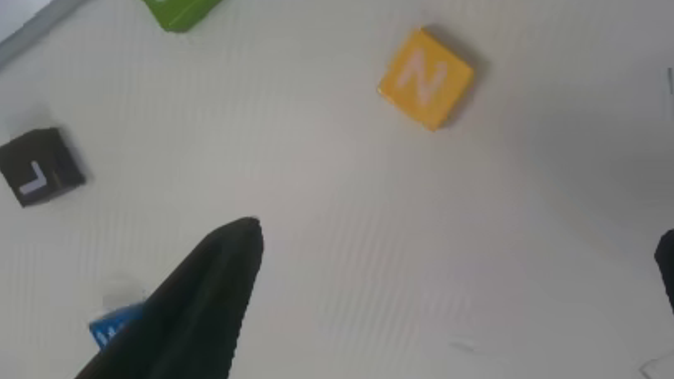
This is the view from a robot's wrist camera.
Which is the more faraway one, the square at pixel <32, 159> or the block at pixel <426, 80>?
the square
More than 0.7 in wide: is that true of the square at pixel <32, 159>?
yes
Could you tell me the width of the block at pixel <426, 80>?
3.0 cm
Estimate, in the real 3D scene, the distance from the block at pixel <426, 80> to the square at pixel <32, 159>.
19.2 cm
